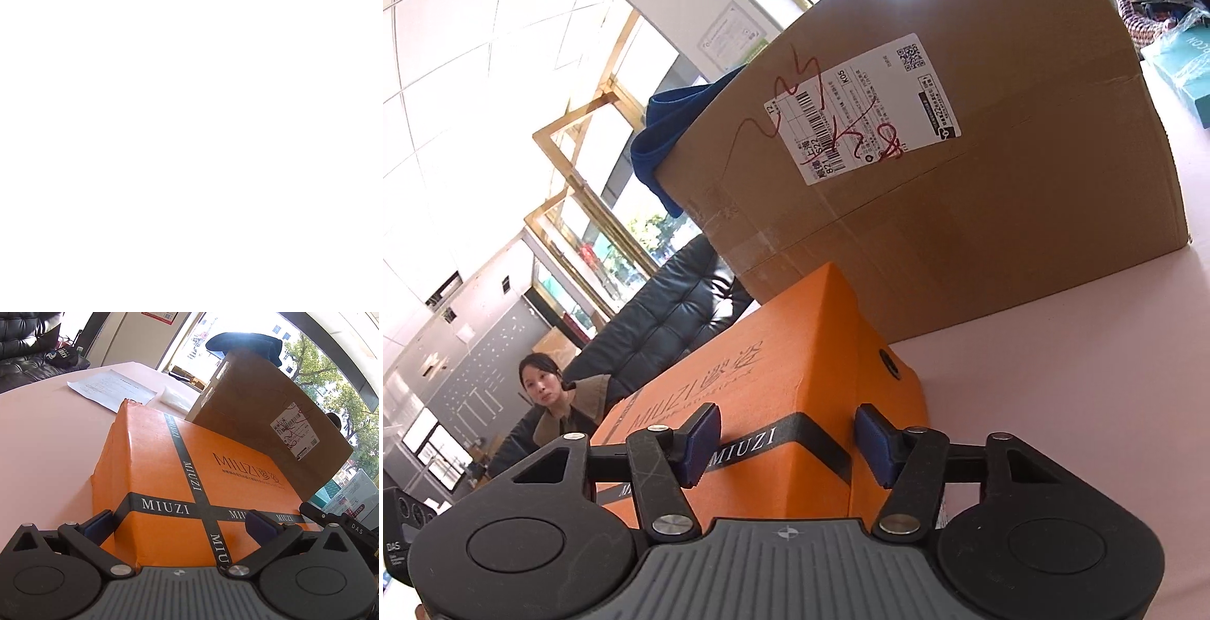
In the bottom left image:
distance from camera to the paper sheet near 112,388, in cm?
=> 57.6 centimeters
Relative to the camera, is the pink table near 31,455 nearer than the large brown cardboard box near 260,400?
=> yes
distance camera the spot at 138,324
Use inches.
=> 53.6 inches
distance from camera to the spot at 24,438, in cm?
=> 25.8 centimeters
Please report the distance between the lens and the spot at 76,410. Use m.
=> 0.398 meters
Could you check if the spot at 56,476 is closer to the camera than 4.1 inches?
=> no
